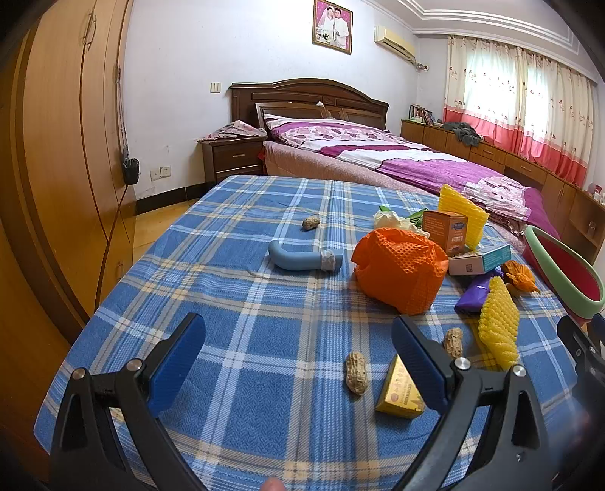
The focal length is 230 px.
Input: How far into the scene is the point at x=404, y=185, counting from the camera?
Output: 88.1 cm.
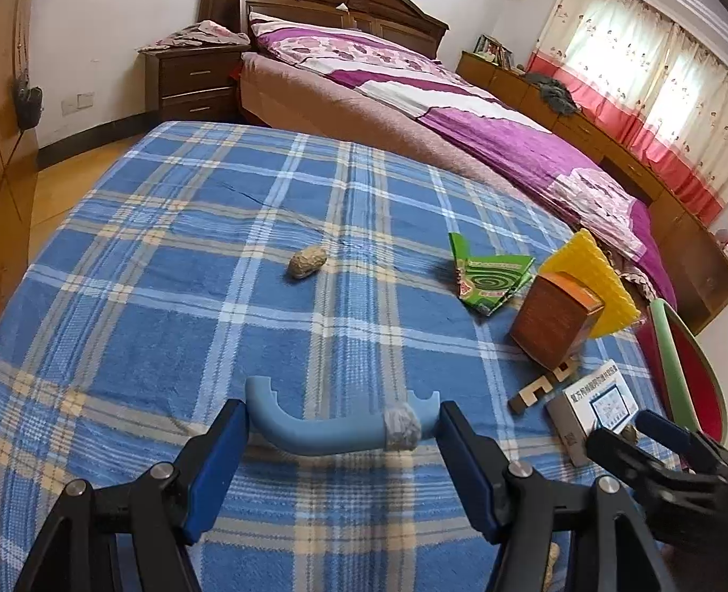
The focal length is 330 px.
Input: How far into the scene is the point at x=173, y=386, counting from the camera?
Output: 12.2 cm.
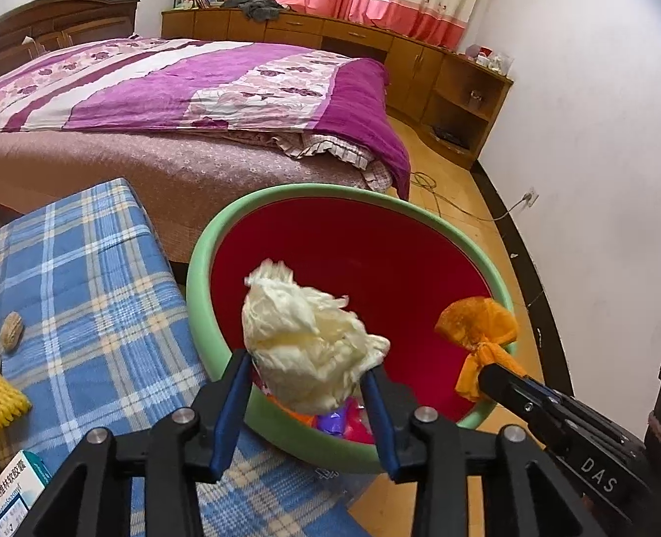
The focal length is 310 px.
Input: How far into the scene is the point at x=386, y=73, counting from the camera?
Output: 169.2 cm.
